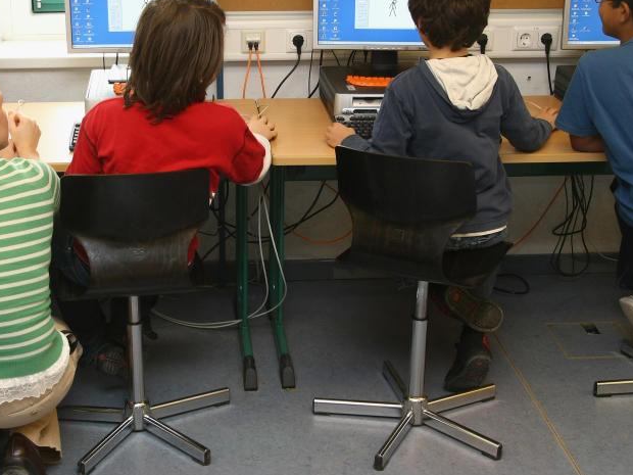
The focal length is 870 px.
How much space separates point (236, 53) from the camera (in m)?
2.88

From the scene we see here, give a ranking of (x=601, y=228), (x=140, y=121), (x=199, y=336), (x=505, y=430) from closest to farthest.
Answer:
(x=140, y=121) < (x=505, y=430) < (x=199, y=336) < (x=601, y=228)

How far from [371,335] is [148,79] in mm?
1232

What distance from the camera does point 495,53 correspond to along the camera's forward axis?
118 inches

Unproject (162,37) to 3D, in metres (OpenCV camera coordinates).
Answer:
(-0.32, -0.42, 1.81)

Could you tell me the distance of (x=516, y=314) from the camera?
2.93 metres

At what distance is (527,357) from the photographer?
104 inches

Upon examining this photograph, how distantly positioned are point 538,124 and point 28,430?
1.46 m

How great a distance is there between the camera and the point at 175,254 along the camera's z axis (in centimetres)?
191

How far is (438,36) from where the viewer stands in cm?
204

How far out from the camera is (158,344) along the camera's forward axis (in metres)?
2.64

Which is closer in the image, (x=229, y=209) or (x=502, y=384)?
(x=502, y=384)

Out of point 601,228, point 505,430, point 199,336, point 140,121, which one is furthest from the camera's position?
point 601,228

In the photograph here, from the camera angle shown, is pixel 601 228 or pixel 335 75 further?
pixel 601 228

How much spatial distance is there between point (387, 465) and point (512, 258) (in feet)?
4.62

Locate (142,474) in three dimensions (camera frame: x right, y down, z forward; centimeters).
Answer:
(-41, 55, 201)

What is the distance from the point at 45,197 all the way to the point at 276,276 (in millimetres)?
1135

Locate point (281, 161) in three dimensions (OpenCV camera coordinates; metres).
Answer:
(-0.09, -0.20, 2.23)

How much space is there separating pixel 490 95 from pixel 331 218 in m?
1.20

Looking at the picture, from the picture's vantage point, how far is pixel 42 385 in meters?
1.75

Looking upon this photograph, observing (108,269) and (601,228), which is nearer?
(108,269)

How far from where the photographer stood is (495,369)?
2556 millimetres

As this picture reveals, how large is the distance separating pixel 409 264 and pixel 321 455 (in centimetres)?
52
